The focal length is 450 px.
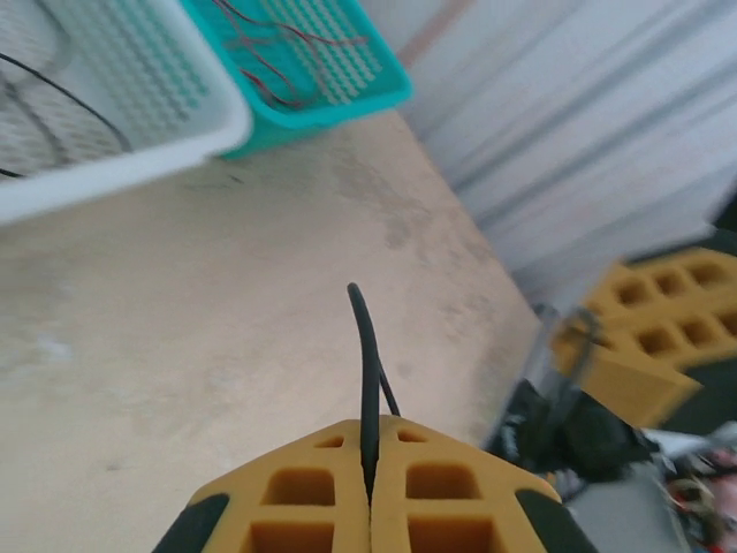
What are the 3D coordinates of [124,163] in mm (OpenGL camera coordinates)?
(-130, 60, -242)

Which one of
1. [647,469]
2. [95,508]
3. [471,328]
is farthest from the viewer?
[647,469]

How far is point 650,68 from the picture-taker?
1.891 ft

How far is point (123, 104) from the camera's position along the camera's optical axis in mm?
352

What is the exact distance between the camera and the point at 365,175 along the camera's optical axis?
22.54 inches

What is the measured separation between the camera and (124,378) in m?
0.294

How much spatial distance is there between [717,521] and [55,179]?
87.3cm

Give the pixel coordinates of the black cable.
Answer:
(366,347)

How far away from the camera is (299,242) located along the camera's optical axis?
1.475ft

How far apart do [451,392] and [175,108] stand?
39.0 centimetres

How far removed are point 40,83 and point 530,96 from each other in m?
0.602

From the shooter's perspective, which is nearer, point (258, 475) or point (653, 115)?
point (258, 475)

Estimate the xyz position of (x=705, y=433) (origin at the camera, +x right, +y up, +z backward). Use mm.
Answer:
(124, -58, -161)

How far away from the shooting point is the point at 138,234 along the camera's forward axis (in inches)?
13.48

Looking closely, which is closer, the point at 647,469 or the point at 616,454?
the point at 616,454

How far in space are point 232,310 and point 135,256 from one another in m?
0.083

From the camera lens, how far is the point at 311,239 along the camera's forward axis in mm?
462

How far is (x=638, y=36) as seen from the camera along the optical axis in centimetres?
57.0
